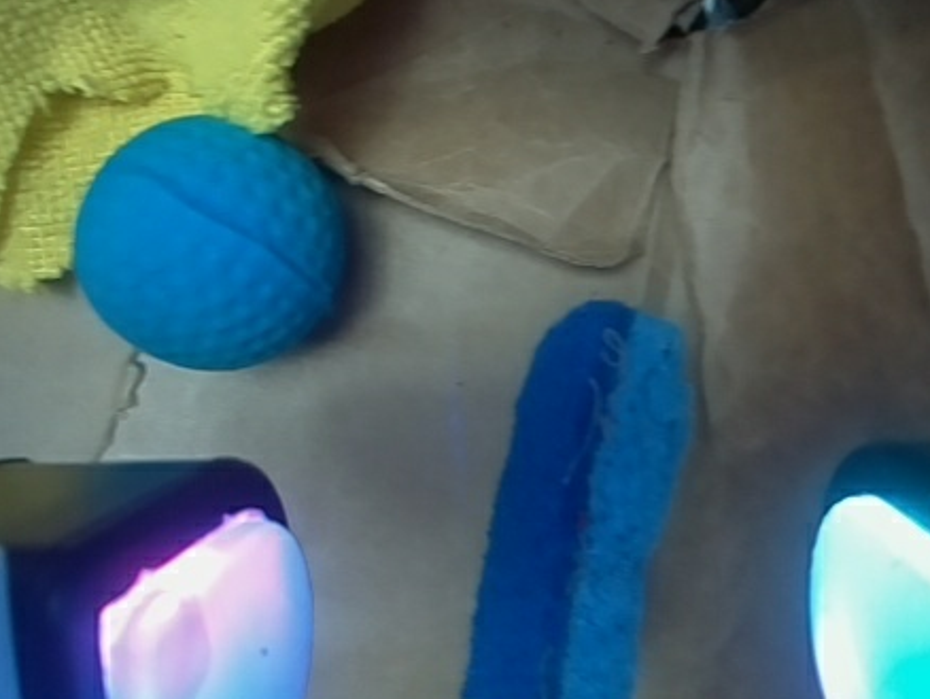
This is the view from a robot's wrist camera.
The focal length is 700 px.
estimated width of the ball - 1.5 in
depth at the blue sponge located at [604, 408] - 4.5 in
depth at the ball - 3.8 in
